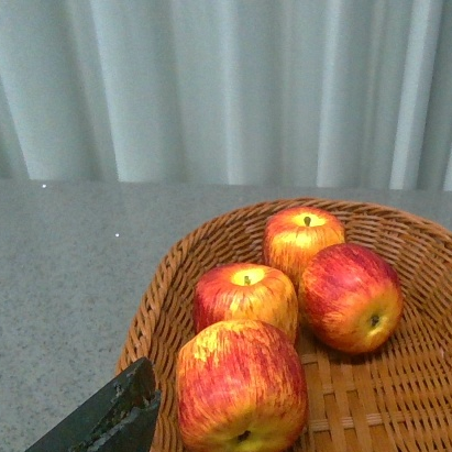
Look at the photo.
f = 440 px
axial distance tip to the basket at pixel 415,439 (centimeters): 9.1
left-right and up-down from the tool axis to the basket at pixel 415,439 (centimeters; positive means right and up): [+6.3, -14.0]
